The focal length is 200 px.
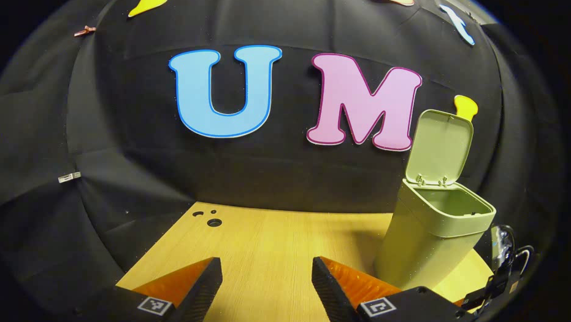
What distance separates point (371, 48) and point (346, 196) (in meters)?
0.559

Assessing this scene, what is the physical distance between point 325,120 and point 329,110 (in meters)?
0.036

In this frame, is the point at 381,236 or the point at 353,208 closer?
the point at 381,236

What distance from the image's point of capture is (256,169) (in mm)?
610

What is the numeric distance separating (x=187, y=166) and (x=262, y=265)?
1.395ft

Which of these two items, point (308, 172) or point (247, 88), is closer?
point (247, 88)

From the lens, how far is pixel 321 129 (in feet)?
1.808

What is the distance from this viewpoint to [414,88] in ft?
1.620

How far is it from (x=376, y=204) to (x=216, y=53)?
770mm

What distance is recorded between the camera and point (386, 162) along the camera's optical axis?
59.6cm

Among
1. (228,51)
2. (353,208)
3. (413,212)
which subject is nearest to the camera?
(413,212)

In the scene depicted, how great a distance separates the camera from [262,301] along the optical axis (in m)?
0.321

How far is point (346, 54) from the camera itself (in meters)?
0.466

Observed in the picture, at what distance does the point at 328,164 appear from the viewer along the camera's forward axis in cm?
60.0

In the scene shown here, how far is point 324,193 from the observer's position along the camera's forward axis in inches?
25.55

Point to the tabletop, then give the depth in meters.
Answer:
(264, 241), 0.537 meters

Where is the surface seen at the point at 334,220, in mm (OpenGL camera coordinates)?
(181, -241, -663)

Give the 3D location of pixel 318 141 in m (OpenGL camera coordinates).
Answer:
(0.097, 0.064, -0.565)
